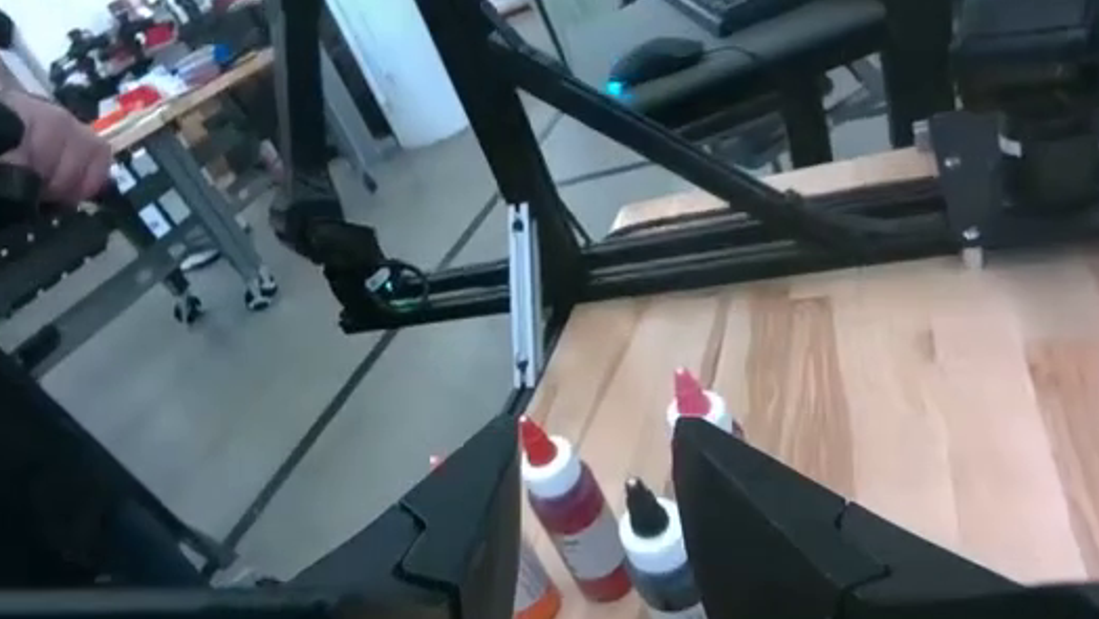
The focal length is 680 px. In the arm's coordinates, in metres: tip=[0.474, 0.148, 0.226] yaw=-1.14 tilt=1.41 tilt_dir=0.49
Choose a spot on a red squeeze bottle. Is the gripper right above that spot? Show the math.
Red squeeze bottle: at (575, 513)
Spot straight below the gripper: below the image
Offset right in the image ≈ -0.048 m
Offset up in the image ≈ 0.153 m
Image right, in the arm's axes = (cos(yaw), sin(yaw)) = (cos(-1.14), sin(-1.14)) = (0.418, -0.909)
Image up, in the arm's axes = (-sin(yaw), cos(yaw)) = (0.909, 0.418)
Move = offset right * image right + offset up * image up = -0.048 * (0.418, -0.909) + 0.153 * (0.909, 0.418) = (0.119, 0.108) m
New position = tip + move = (0.474, 0.148) + (0.119, 0.108) = (0.593, 0.256) m
Distance to move = sqrt(0.119^2 + 0.108^2) = 0.161 m
Lined up (within 0.02 m)? 0.161 >= 0.02, so no
